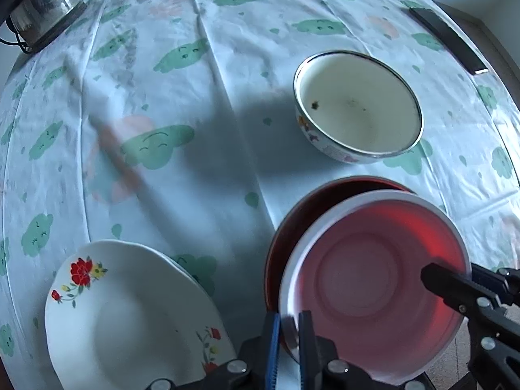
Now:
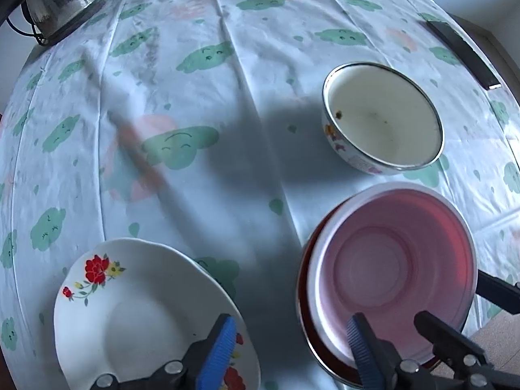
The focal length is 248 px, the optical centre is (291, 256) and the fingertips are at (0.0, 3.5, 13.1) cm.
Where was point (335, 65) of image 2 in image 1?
[308, 55]
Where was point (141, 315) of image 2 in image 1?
[125, 314]
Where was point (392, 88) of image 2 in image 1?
[369, 75]
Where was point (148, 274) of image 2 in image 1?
[129, 275]
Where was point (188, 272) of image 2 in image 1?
[166, 271]
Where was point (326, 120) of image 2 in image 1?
[298, 112]
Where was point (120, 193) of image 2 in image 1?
[103, 196]
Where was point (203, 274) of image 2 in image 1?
[180, 273]
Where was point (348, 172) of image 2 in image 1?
[324, 162]
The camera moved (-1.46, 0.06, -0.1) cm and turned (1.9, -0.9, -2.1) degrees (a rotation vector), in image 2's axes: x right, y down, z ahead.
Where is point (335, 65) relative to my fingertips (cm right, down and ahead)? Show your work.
In image 1: (308, 55)
Lens distortion: too large to triangulate
Depth ≈ 20.7 cm
Right of the camera ≈ 4.8 cm
Down from the camera ≈ -20.7 cm
From the fingertips = (right, down, depth) − fingertips = (4.8, -20.7, 20.7) − (0.0, 3.5, 13.1) = (4.8, -24.2, 7.6) cm
Between the fingers? no
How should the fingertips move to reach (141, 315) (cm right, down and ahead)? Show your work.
In image 1: (125, 314)
Lens distortion: too large to triangulate
Depth ≈ 16.8 cm
Right of the camera ≈ -11.9 cm
Down from the camera ≈ 4.7 cm
From the fingertips = (right, down, depth) − fingertips = (-11.9, 4.7, 16.8) − (0.0, 3.5, 13.1) = (-11.9, 1.2, 3.7) cm
Between the fingers? no
